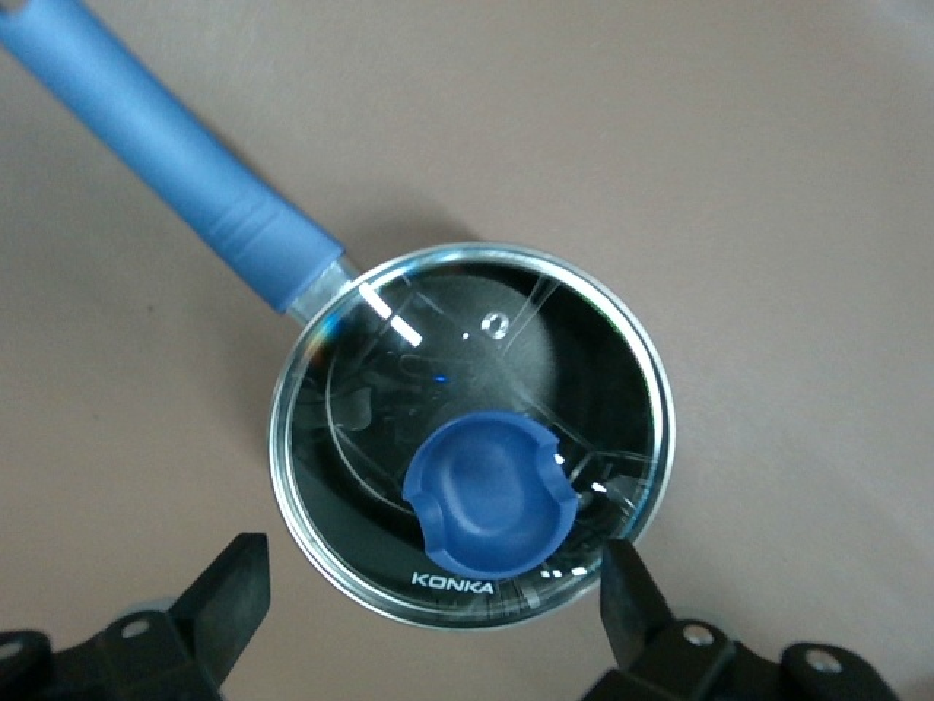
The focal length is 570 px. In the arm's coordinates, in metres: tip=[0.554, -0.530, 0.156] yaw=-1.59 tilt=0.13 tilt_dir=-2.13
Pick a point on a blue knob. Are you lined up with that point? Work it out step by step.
Blue knob: pixel (491, 488)
Spot straight below the gripper: (432, 530)
Offset right in the picture: about 0.022 m
Offset up in the picture: about 0.011 m
Picture right, in the arm's axes = (cos(yaw), sin(yaw)) = (cos(-1.59), sin(-1.59)) = (-0.019, -1.000)
Picture up, in the arm's axes = (-sin(yaw), cos(yaw)) = (1.000, -0.019)
Move = offset right * picture right + offset up * picture up = 0.022 * (-0.019, -1.000) + 0.011 * (1.000, -0.019) = (0.011, -0.022) m
Target = tip + move = (0.554, -0.530) + (0.011, -0.022) = (0.565, -0.552) m
Distance to move = sqrt(0.011^2 + (-0.022)^2) = 0.025 m
Lined up (within 0.02 m)? 0.025 >= 0.02, so no
